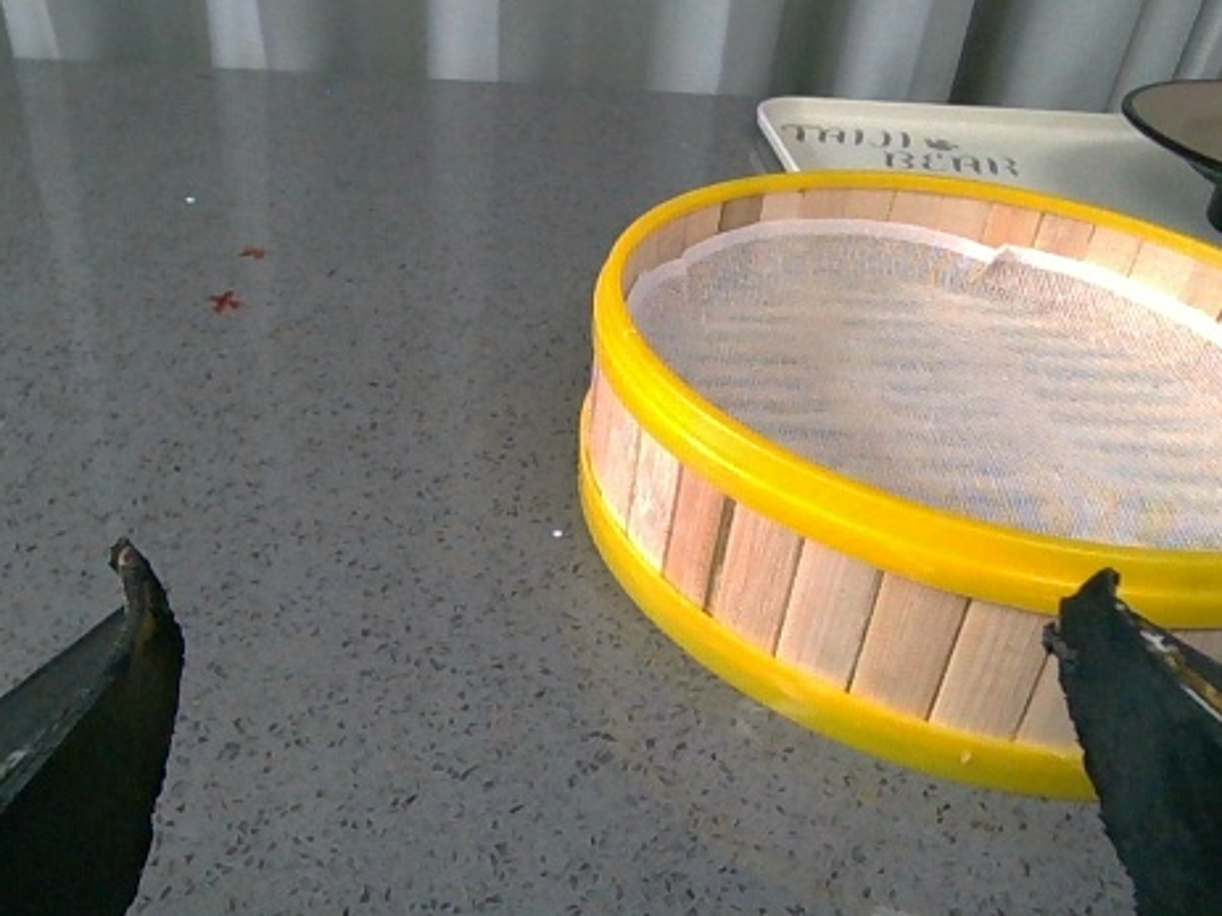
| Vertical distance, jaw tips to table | 4.6 inches. |
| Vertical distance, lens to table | 7.4 inches. |
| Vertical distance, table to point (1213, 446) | 1.1 inches. |
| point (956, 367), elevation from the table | 1.2 inches. |
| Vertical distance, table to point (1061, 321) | 1.3 inches. |
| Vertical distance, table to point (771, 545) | 1.7 inches. |
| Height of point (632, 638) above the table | 0.0 inches. |
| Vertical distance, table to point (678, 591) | 0.6 inches. |
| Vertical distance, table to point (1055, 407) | 1.1 inches. |
